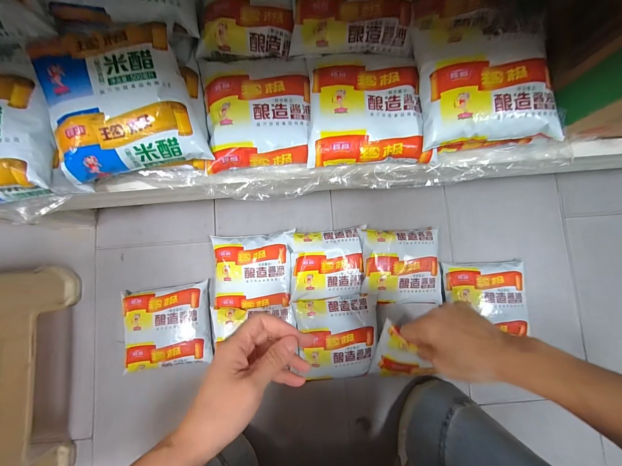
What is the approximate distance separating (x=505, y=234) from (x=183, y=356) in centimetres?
57.7

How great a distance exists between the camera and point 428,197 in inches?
19.56

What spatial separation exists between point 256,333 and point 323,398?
25.3cm

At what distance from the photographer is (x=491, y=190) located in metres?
0.487

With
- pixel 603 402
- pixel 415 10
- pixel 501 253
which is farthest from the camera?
pixel 501 253

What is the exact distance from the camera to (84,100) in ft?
0.798

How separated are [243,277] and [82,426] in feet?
1.138

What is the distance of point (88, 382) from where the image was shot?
455 millimetres

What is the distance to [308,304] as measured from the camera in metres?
0.446

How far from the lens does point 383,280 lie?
449 millimetres

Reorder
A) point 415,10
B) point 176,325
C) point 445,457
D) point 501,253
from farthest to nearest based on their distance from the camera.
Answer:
1. point 501,253
2. point 176,325
3. point 415,10
4. point 445,457

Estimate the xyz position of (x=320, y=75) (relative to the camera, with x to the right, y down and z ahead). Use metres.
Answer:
(0.010, -0.164, 0.294)

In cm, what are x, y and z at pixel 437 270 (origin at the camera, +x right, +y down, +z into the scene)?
(20.8, 6.2, 46.5)

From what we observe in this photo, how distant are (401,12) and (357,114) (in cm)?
12.2

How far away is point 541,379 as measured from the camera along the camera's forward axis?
0.260 meters

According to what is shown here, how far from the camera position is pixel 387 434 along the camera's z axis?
44.4cm

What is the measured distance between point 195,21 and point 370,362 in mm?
496

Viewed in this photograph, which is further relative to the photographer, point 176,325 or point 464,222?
point 464,222

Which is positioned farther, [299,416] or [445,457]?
[299,416]

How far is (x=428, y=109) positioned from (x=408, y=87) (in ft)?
0.114

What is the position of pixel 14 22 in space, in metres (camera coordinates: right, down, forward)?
(-0.262, -0.186, 0.249)

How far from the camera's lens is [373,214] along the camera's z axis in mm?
504

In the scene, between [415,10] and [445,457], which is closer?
[445,457]
